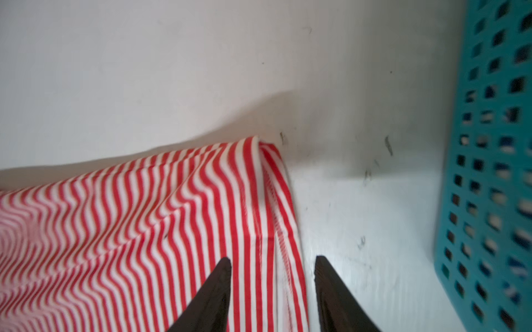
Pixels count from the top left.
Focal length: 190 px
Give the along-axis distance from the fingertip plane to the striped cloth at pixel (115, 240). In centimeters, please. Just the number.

4.6

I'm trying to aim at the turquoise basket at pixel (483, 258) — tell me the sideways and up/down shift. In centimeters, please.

right 9.8; up 1.2

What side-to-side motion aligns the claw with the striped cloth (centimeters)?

left 12.4

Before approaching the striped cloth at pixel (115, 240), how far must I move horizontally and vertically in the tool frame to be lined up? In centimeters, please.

left 12.4; down 3.3

